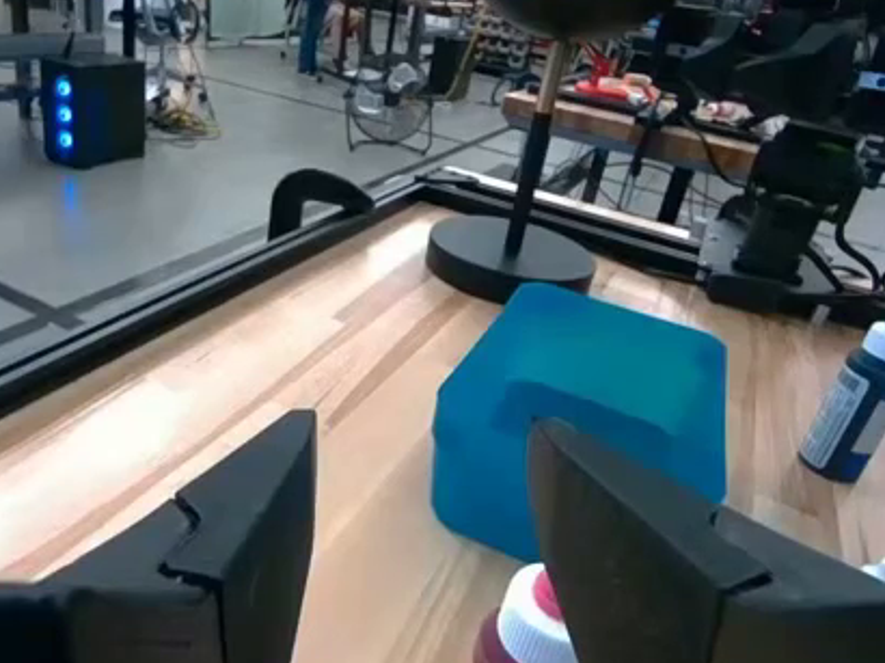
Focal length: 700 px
> Sighting down the gripper, is the white cap at (532, 631) within 42 millimetres of that line? Yes or no?
no
> In the left-right direction, how far is the blue bottle from the fingers? [millimetres] Digits only. Count left as positive.
-271
> What is the depth gap between the gripper fingertips and the white cap at (532, 631), along the approach direction only? [millimetres] Digits only.
43
> how far forward must the claw go to be level with the blue bottle
[millimetres] Digits only.
259
